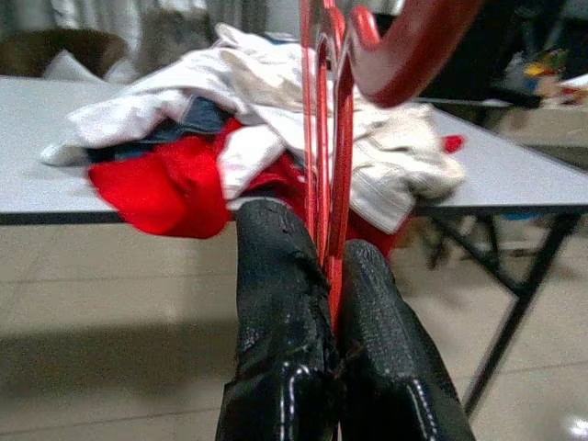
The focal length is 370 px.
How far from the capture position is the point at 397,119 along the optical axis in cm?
53.9

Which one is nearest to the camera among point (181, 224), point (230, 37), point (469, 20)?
point (469, 20)

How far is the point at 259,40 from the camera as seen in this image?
557 millimetres

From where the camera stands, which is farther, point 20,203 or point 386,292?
point 20,203

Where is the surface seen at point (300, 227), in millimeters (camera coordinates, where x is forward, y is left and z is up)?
(83, -1, -2)

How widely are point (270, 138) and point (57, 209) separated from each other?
0.237 m

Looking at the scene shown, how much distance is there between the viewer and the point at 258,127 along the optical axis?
18.28 inches

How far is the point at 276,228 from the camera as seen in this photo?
78 mm

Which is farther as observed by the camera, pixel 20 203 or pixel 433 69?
pixel 20 203

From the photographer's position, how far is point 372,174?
40.3 centimetres

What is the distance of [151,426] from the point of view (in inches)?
34.96

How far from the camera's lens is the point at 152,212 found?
0.381 meters

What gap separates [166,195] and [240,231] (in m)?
0.343

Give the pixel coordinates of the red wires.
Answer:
(323, 138)

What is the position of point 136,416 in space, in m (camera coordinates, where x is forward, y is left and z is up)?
(0.907, 0.383, -0.484)

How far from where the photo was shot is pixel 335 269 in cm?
7.7

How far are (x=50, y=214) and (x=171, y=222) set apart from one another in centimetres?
12.0

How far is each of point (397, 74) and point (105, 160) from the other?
0.483 metres
